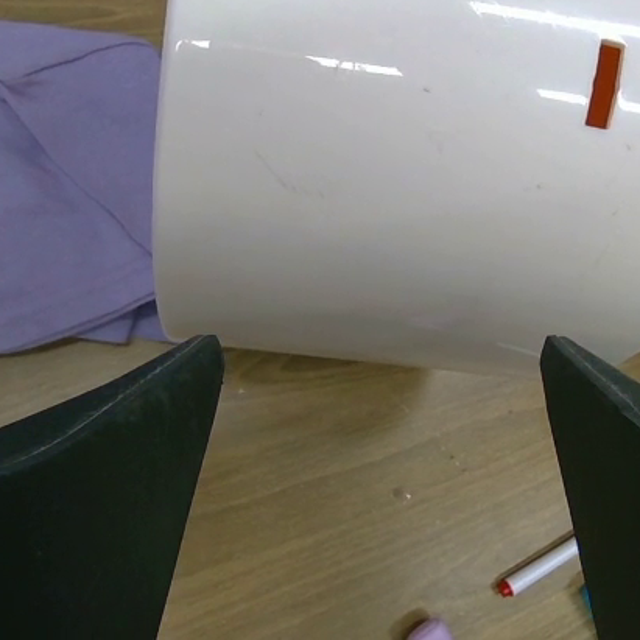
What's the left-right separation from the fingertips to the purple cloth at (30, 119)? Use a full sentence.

The left/right displacement of the purple cloth at (30, 119) relative to the tool tip is 18.1cm left.

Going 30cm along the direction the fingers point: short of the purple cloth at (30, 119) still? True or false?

false

